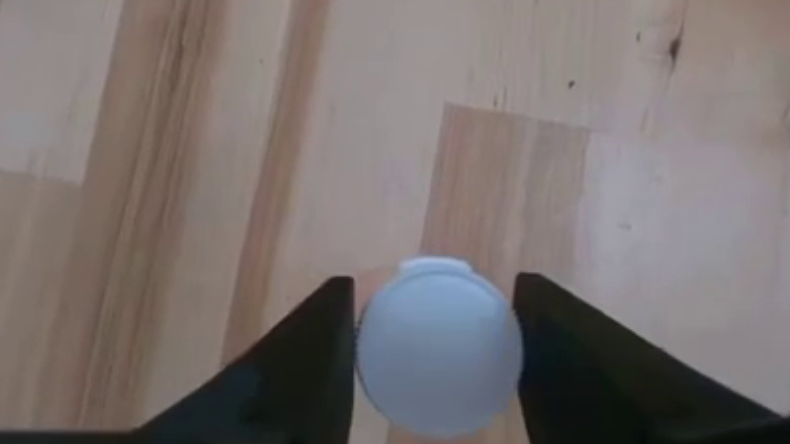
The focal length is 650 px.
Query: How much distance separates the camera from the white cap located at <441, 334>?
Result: 9.8 centimetres
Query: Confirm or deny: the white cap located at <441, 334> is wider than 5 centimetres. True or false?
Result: false
